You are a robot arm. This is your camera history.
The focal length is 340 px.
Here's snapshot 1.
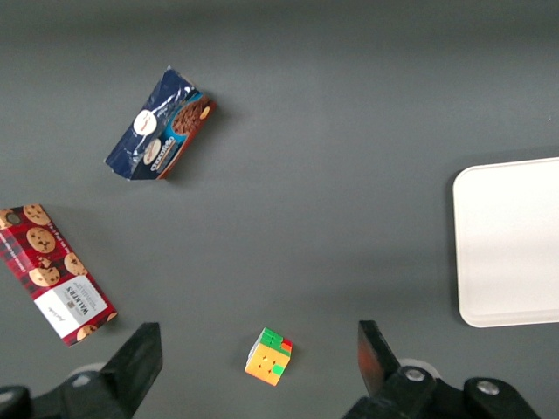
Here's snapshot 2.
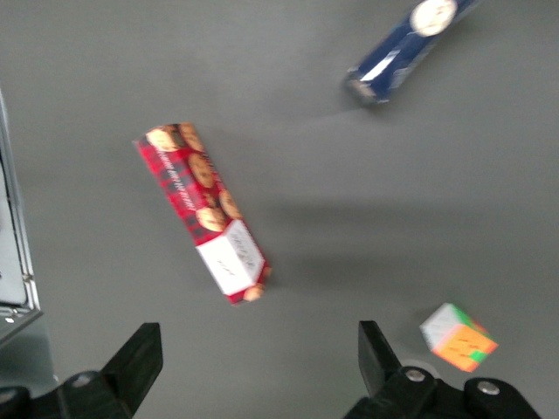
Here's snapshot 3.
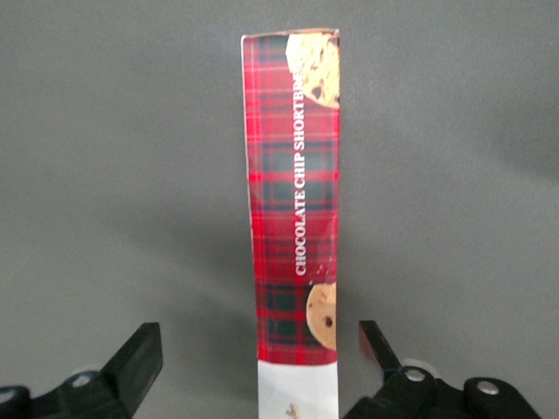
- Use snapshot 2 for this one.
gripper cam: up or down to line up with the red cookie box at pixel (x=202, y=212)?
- Move the hand up.
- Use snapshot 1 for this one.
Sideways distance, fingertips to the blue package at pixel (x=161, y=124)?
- Probably 145 millimeters to the left.
